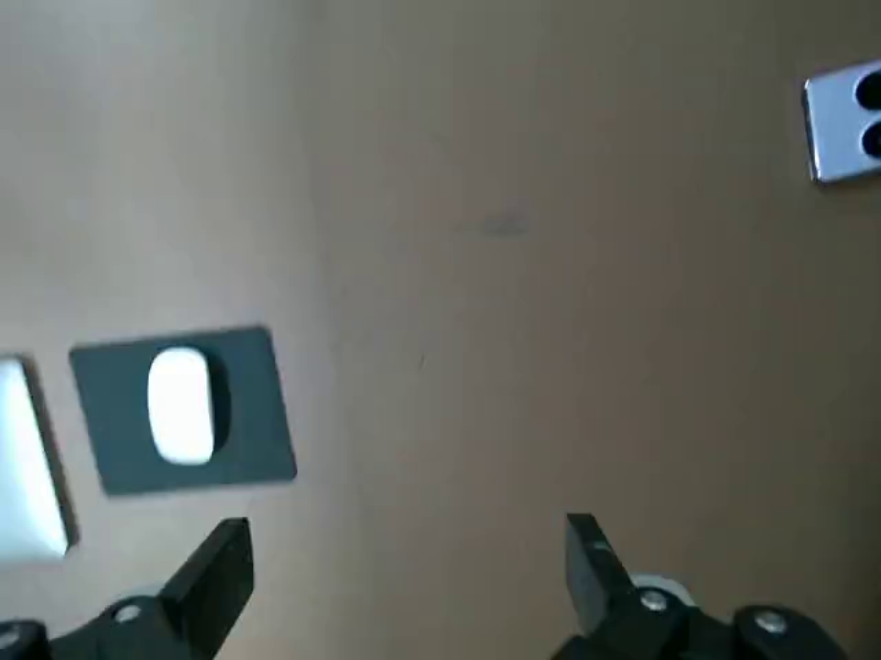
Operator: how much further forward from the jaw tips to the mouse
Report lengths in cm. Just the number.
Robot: 35.0
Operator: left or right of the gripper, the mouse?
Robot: left
